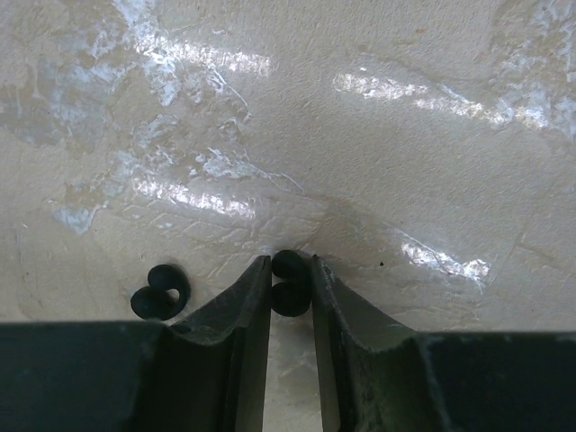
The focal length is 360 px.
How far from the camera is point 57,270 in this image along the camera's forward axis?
179mm

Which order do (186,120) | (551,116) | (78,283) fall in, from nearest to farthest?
1. (551,116)
2. (186,120)
3. (78,283)

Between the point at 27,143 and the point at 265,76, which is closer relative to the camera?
the point at 265,76

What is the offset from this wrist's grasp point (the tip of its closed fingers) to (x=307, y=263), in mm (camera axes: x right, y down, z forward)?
(7, 0, 3)

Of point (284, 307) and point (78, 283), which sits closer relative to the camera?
point (284, 307)

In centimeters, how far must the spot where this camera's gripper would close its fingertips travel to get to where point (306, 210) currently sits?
2.3

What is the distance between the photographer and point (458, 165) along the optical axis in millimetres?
132

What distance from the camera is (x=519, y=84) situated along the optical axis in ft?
0.402

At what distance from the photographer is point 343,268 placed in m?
0.150

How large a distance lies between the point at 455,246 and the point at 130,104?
148 millimetres

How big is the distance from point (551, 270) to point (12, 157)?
243 millimetres

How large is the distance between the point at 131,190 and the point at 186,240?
3.4 cm

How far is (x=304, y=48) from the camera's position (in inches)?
5.24

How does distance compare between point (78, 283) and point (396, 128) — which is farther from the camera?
point (78, 283)

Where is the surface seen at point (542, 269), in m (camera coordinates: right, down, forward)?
(0.095, 0.019, 0.135)

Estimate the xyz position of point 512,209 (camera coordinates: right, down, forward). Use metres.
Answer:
(0.082, -0.005, 0.132)

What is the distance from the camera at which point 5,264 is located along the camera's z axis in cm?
18.5

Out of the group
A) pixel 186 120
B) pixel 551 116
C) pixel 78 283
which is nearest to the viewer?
pixel 551 116

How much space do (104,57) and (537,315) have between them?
0.681 feet

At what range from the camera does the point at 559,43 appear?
0.118 meters

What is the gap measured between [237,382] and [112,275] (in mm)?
132

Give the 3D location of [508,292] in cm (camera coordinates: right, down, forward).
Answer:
(8.5, 2.8, 14.0)

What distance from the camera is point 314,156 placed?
142mm

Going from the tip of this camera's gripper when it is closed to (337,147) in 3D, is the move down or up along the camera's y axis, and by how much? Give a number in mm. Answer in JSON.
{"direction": "up", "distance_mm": 47}

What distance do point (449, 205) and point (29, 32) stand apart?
19.2 centimetres

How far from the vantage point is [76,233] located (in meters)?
0.172

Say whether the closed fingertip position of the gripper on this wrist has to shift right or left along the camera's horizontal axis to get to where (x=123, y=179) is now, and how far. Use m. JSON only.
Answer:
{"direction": "left", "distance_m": 0.077}
